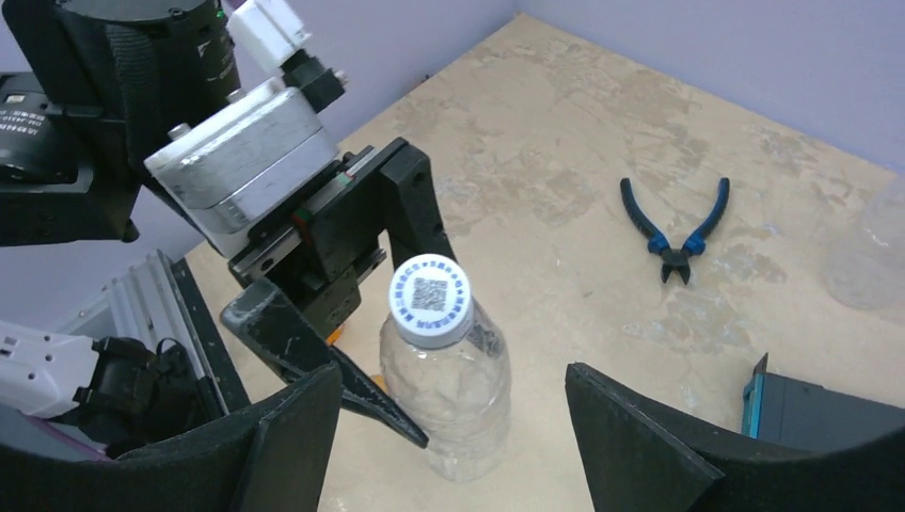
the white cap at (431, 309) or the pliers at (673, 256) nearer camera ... The white cap.
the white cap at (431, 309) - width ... 3 centimetres.
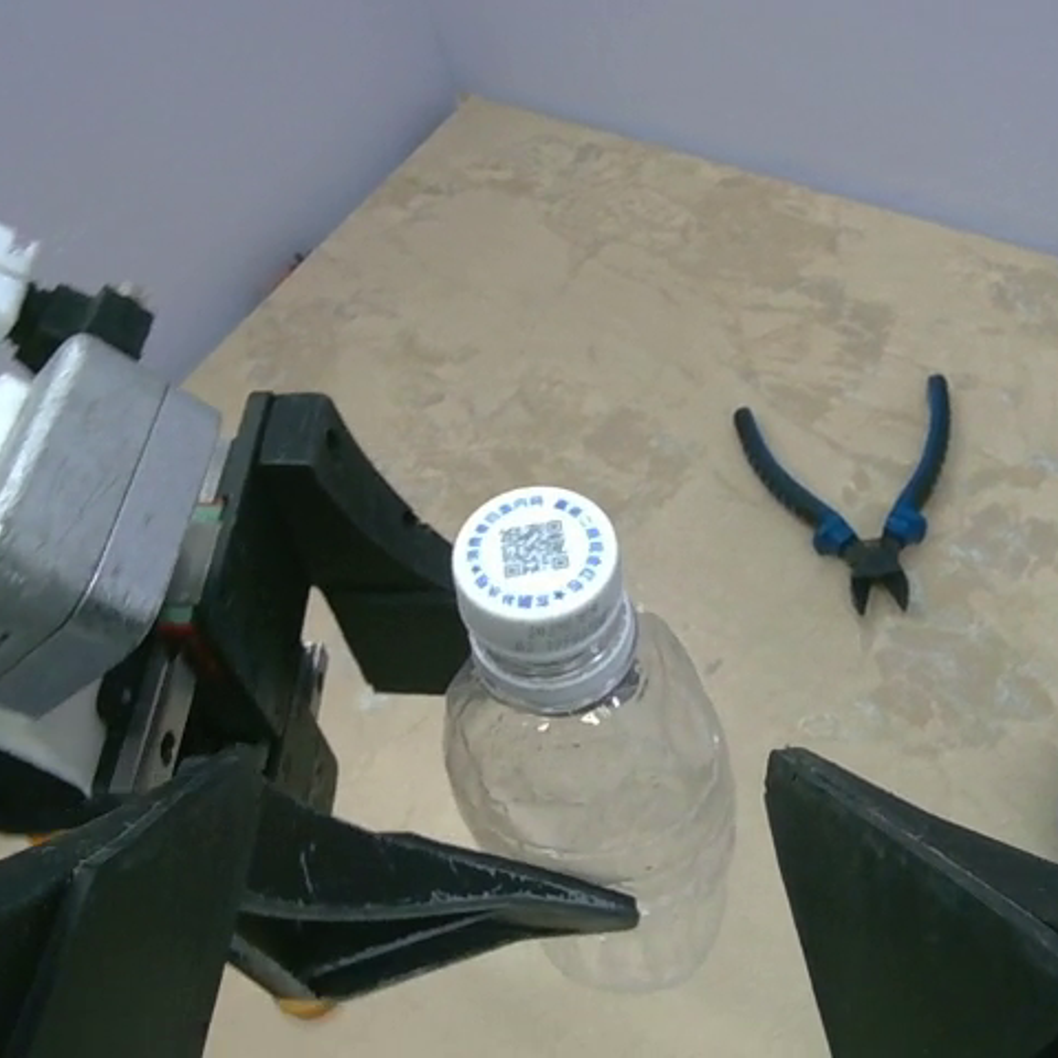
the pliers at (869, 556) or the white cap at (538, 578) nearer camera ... The white cap.
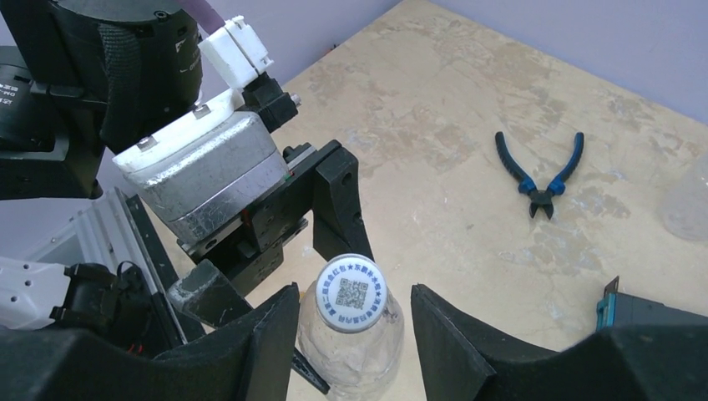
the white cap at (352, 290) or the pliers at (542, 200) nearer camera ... The white cap.
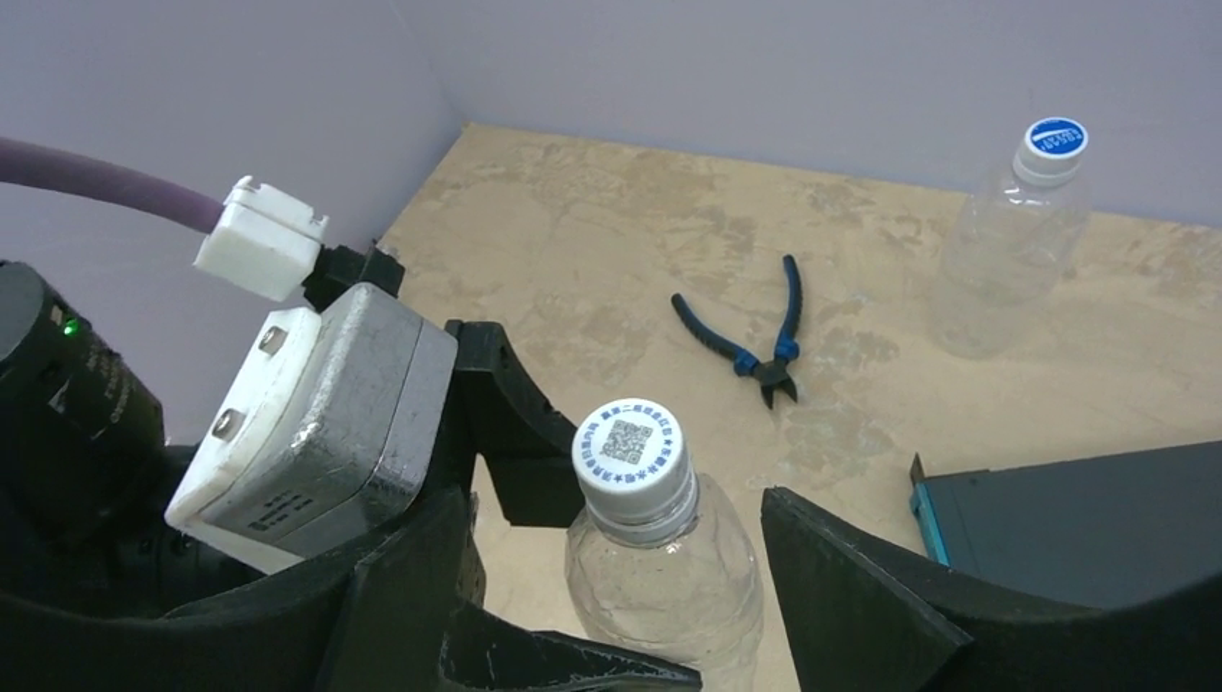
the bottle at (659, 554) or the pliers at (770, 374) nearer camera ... The bottle.
